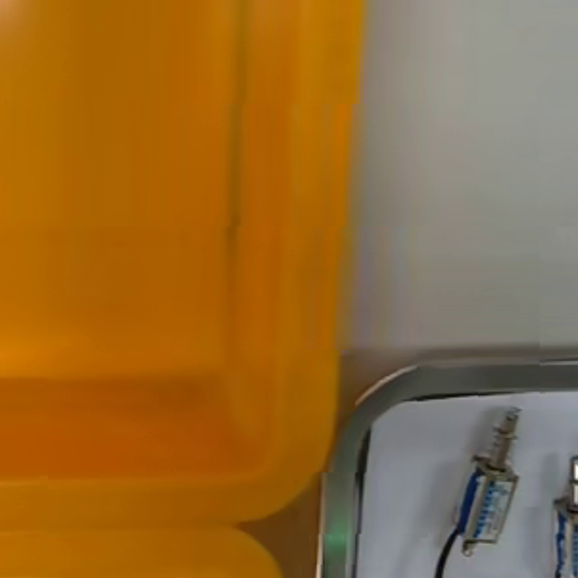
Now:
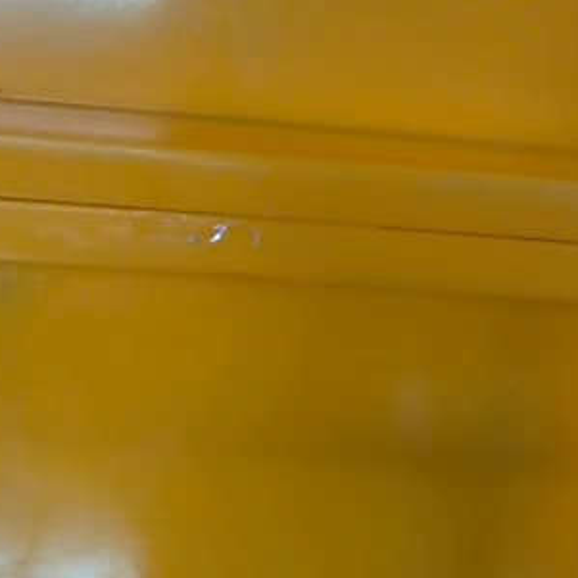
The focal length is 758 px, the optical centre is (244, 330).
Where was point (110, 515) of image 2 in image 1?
out of view
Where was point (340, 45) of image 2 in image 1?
out of view
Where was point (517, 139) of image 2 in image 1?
[28, 375]
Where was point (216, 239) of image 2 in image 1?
out of view
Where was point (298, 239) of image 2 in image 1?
out of view
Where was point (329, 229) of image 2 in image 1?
out of view
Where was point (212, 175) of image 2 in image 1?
out of view
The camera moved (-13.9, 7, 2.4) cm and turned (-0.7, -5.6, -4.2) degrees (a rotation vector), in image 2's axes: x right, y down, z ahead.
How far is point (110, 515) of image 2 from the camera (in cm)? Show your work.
In image 1: out of view, so can't triangulate
Depth ~ 27.8 cm
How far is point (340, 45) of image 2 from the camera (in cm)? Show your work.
In image 1: out of view, so can't triangulate
Depth ~ 23.3 cm
